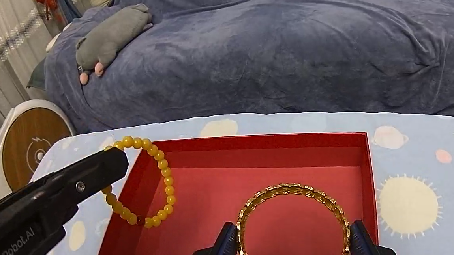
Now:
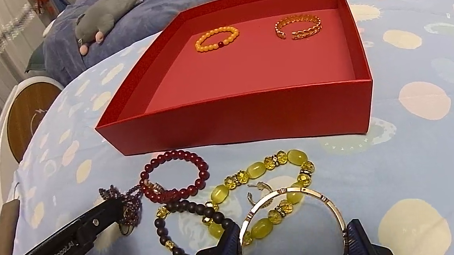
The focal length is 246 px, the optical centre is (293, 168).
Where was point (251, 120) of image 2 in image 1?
out of view
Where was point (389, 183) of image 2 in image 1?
out of view
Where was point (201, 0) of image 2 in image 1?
[208, 49]
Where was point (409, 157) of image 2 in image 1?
out of view
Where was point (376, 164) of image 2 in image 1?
out of view
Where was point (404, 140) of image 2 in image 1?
out of view
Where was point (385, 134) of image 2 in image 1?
out of view
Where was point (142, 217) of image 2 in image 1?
out of view
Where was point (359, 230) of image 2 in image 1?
on the gripper
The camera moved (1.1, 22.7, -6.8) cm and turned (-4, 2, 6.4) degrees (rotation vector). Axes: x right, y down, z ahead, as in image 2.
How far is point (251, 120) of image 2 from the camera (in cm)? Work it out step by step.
In image 1: out of view, so can't triangulate
Depth by eye ≈ 16.5 cm
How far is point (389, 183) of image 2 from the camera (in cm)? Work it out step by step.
In image 1: out of view, so can't triangulate
Depth by eye ≈ 15.1 cm
